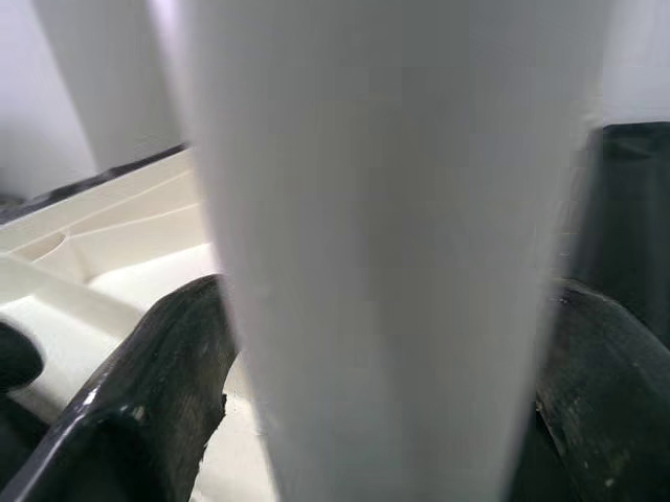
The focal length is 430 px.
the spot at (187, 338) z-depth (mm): 66
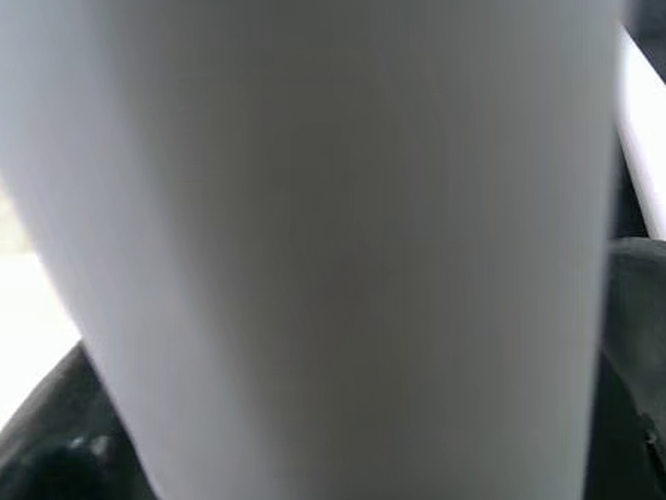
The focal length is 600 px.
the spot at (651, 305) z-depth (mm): 63
